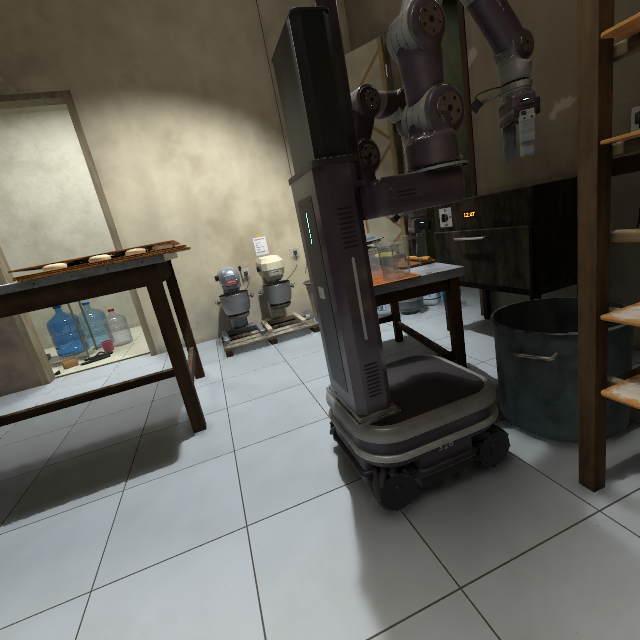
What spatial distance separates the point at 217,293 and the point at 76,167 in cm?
255.0

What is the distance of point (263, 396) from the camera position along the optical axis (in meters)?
1.782

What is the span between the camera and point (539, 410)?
3.509 feet

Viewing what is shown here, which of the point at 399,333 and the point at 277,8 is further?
the point at 277,8

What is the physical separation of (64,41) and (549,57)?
2976 millimetres

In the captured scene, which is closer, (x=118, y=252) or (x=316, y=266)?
(x=316, y=266)

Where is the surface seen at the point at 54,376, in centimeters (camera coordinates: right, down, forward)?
(-214.9, 45.7, 283.8)

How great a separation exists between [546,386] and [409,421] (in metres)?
0.460

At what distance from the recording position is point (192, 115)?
271.5 centimetres

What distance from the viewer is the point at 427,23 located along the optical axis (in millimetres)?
668

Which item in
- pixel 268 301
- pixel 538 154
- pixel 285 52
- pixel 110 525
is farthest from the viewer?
pixel 268 301

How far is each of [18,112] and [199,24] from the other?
252.2 cm

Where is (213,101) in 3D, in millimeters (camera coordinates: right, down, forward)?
(-833, -1708, 2742)

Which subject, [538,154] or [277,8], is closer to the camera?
[538,154]

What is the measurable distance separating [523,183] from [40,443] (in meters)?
2.780

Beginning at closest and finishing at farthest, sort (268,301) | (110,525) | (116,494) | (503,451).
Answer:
1. (503,451)
2. (110,525)
3. (116,494)
4. (268,301)

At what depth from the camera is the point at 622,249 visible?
1.458m

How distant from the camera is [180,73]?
263.9 cm

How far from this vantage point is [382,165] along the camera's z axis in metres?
2.736

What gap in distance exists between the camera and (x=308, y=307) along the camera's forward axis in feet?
10.839

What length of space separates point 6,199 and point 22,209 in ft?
0.536

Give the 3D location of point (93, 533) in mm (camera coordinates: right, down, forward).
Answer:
(-698, 658, 1081)

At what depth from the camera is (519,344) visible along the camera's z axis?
105.6cm
